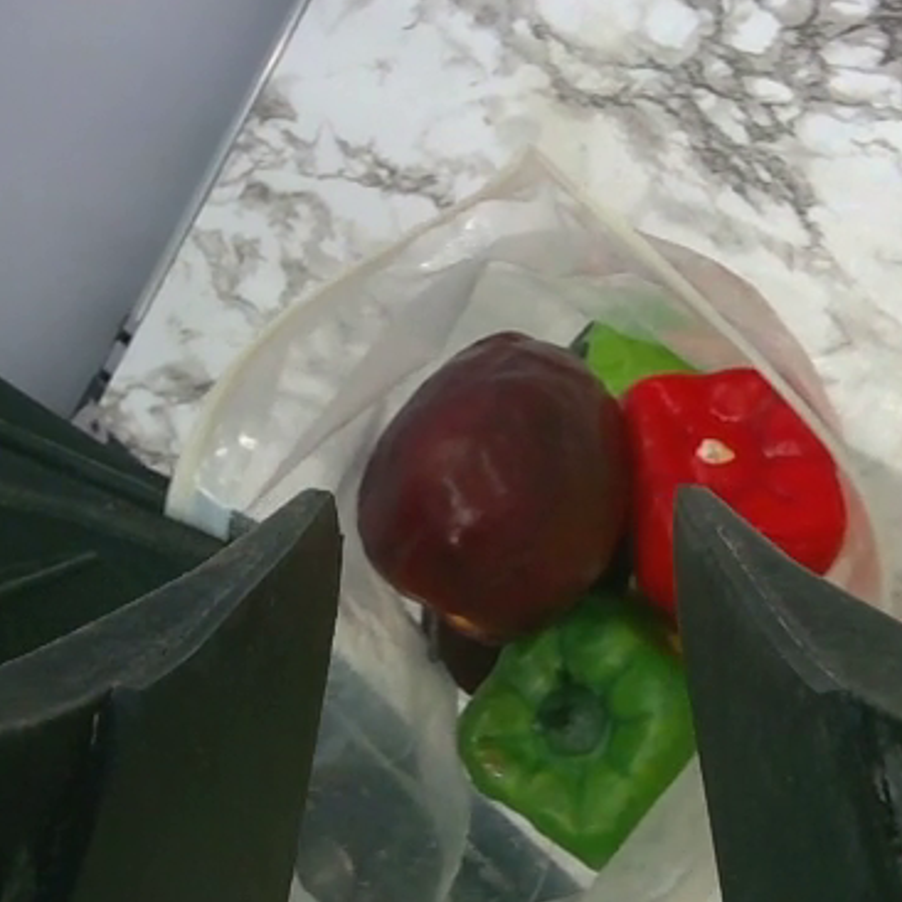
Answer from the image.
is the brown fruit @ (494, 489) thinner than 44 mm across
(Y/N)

N.

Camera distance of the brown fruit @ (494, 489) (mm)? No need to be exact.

256 mm.

